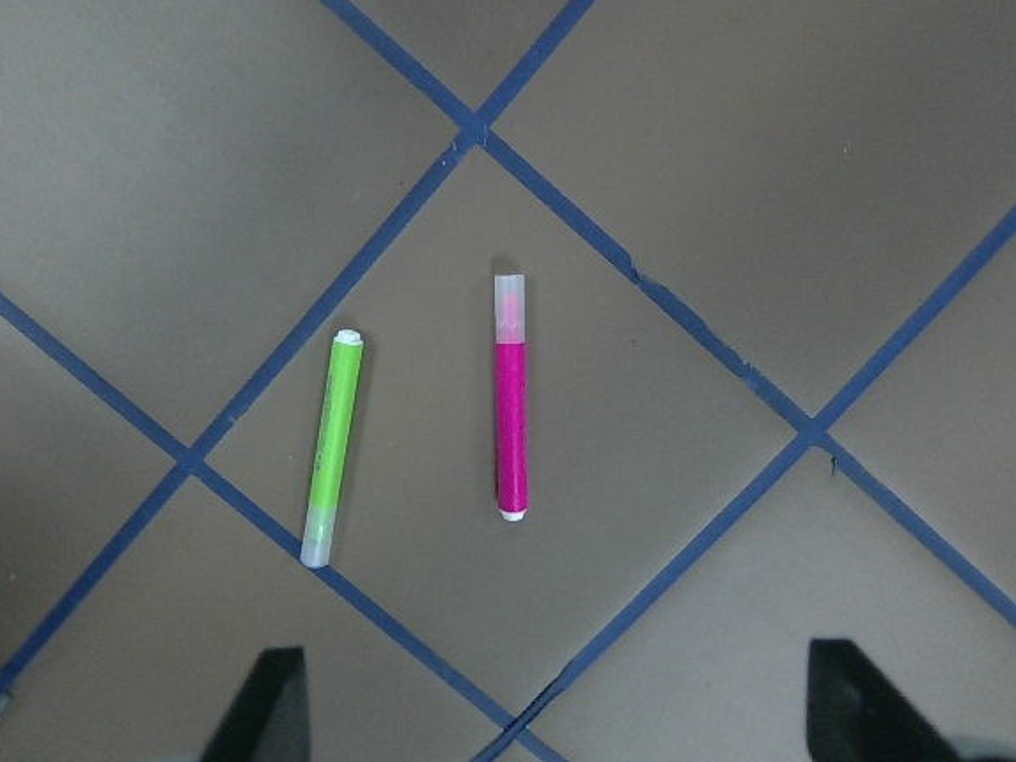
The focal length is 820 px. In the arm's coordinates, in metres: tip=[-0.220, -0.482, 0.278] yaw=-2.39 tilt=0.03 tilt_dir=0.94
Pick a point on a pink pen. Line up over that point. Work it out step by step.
Pink pen: pixel (509, 286)
Going straight down, the gripper lands at: (534, 416)
Error right in the image ≈ -0.012 m
Error up in the image ≈ 0.070 m
Image right, in the arm's axes = (cos(yaw), sin(yaw)) = (cos(-2.39), sin(-2.39)) = (-0.731, -0.683)
Image up, in the arm's axes = (-sin(yaw), cos(yaw)) = (0.683, -0.731)
Move = error right * image right + error up * image up = -0.012 * (-0.731, -0.683) + 0.070 * (0.683, -0.731) = (0.057, -0.043) m
Target = tip + move = (-0.220, -0.482) + (0.057, -0.043) = (-0.163, -0.525) m
Length of the move = sqrt(0.057^2 + (-0.043)^2) = 0.071 m
Lined up to begin with (within 0.02 m)? 0.071 >= 0.02, so no
